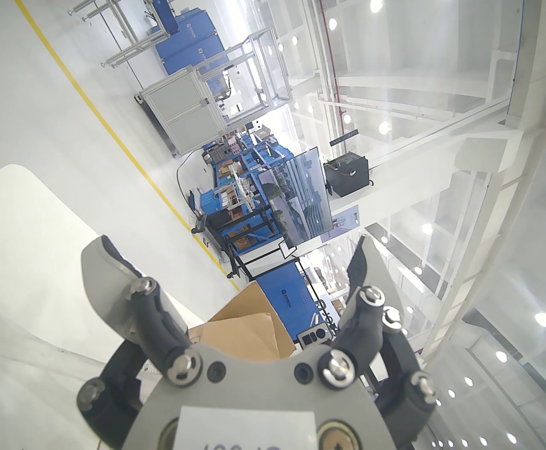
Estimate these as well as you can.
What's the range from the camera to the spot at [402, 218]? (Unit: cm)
498.9cm
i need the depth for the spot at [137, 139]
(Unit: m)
2.116m
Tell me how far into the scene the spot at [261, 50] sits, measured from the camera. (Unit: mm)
2453mm
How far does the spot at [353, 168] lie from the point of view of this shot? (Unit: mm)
2973mm
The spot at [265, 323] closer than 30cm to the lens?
No
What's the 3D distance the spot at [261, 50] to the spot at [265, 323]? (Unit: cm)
314.4cm
